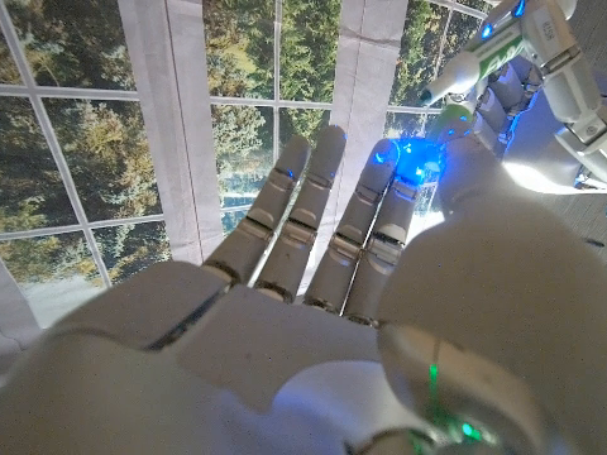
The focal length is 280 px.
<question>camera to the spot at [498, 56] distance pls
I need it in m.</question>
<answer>0.148 meters</answer>
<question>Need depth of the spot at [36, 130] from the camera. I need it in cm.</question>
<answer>44.8 centimeters</answer>
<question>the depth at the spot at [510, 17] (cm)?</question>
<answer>14.9 centimeters</answer>
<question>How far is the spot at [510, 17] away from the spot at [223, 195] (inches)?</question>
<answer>21.0 inches</answer>
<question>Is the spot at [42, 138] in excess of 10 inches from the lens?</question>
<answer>yes</answer>
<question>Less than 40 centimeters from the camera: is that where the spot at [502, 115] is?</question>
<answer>yes</answer>
